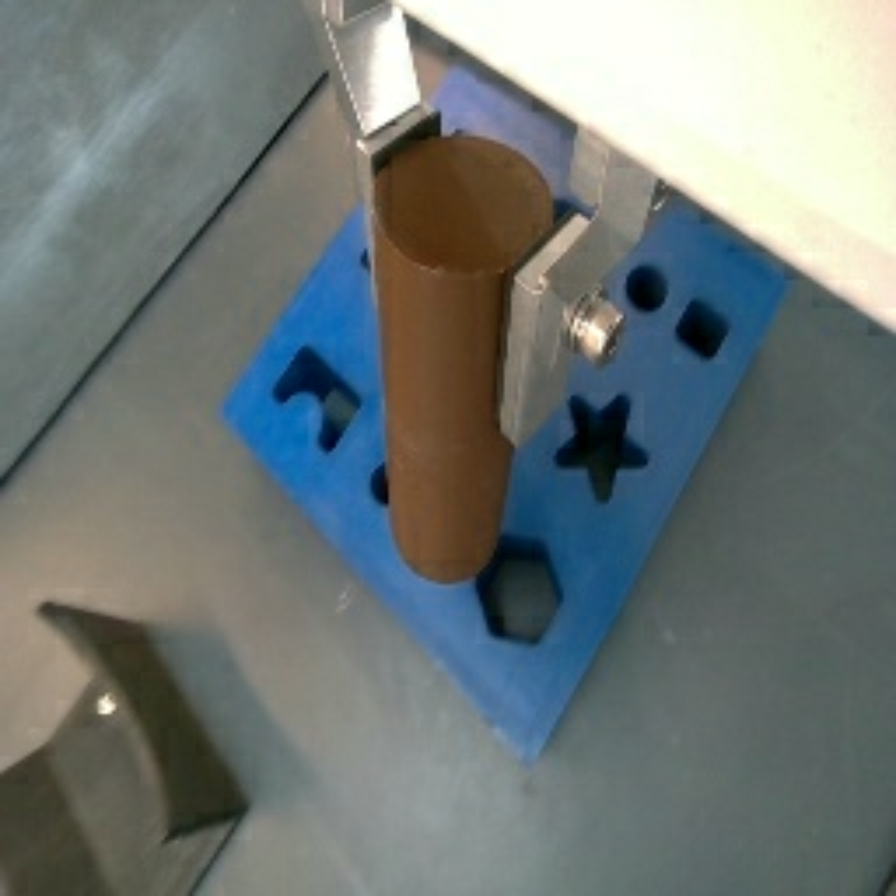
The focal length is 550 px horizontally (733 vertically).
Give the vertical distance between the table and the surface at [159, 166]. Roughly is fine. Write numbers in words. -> Thirty-four millimetres.
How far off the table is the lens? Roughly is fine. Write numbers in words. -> Three hundred twenty-two millimetres.
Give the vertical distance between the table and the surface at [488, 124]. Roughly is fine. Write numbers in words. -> Forty-seven millimetres.
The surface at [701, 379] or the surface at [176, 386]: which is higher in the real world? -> The surface at [701, 379].
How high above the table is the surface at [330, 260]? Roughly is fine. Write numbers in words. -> Fifty millimetres.
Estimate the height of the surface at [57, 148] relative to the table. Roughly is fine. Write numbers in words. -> Sixty-seven millimetres.
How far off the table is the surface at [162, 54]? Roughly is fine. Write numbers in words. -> Sixty millimetres.
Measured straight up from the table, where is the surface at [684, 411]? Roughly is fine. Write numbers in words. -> Fifty millimetres.
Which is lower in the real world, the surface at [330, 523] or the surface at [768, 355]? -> The surface at [768, 355].
